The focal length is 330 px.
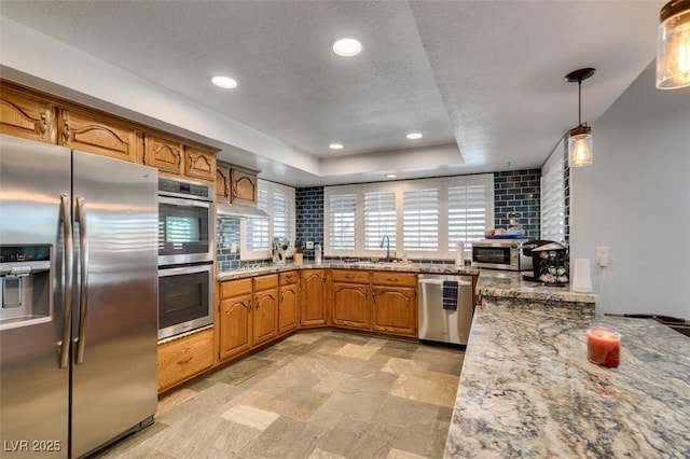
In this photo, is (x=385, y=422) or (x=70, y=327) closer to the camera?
(x=70, y=327)

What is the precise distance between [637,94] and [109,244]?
3.53 meters

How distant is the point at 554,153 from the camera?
304 cm

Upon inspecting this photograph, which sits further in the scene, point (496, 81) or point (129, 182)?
point (129, 182)

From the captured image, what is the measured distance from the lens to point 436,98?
246 centimetres

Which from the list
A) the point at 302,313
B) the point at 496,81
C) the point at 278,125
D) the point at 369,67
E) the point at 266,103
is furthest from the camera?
the point at 302,313

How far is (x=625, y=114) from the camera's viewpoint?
225 cm

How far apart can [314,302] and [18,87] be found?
3400 millimetres

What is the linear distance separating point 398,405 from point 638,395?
6.08ft

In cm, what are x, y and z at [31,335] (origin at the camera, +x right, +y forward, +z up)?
(-156, 163, -53)

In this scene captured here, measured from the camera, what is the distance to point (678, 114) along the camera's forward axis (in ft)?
7.09

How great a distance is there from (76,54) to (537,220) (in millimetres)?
4458

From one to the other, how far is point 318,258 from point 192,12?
3.62 meters

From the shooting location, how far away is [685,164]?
214 centimetres

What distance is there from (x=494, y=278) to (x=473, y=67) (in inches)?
71.1

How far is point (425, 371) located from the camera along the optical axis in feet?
10.2

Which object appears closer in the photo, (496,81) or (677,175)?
(496,81)

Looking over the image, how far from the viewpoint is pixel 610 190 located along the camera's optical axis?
7.48 ft

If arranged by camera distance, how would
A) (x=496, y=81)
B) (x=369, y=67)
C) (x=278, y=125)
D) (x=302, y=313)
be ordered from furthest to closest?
(x=302, y=313) → (x=278, y=125) → (x=369, y=67) → (x=496, y=81)

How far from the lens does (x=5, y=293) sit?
162cm

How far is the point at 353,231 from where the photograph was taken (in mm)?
4984

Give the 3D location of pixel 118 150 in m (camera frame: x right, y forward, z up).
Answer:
(-1.55, 2.23, 0.54)

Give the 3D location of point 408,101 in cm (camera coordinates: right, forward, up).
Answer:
(49, 252, 98)
